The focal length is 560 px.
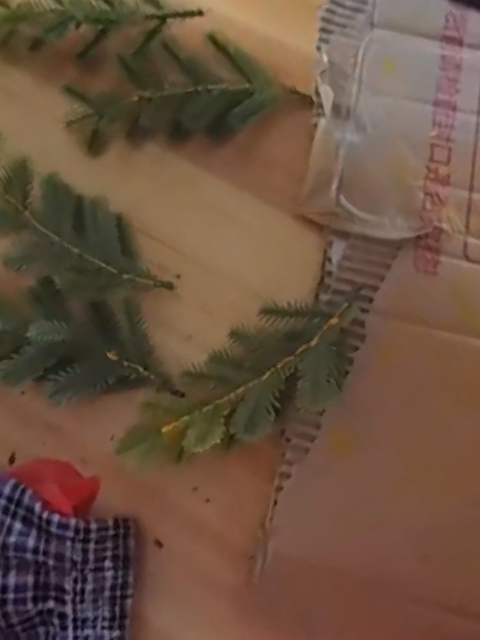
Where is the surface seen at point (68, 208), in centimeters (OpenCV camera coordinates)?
(-8.5, -5.5, 27.2)

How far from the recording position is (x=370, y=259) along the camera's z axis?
0.279m

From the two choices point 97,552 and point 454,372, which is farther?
point 454,372

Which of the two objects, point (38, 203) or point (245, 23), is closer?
point (38, 203)

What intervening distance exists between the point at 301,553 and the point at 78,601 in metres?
0.095

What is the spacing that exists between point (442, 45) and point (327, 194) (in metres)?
0.112

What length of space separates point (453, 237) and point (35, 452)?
0.747ft

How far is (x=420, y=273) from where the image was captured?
278 mm

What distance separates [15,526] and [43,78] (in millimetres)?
232

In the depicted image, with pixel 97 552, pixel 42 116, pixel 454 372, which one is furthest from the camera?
pixel 42 116

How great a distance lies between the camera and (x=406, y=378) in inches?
10.47

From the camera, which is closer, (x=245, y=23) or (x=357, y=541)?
(x=357, y=541)

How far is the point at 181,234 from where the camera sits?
0.287m

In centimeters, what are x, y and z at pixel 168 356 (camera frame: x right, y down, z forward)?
(-3.5, 1.8, 27.1)

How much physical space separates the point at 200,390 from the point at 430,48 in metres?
0.225

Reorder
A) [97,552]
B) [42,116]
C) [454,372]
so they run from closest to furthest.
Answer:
[97,552], [454,372], [42,116]

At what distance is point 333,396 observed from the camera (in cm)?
26.2

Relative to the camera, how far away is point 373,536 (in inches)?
9.89

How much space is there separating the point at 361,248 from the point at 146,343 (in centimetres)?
11.5

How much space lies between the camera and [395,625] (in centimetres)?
24.6

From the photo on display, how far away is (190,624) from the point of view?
0.244 meters

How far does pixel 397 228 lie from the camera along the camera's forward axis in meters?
0.281

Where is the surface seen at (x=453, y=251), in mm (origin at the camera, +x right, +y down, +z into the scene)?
(106, -34, 281)
